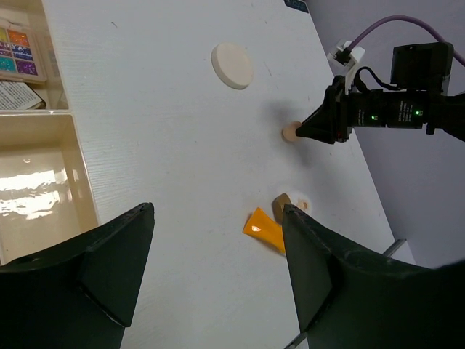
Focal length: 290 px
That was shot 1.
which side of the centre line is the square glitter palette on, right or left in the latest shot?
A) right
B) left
B)
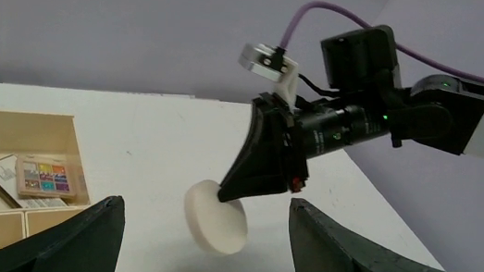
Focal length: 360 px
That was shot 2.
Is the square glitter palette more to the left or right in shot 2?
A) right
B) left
B)
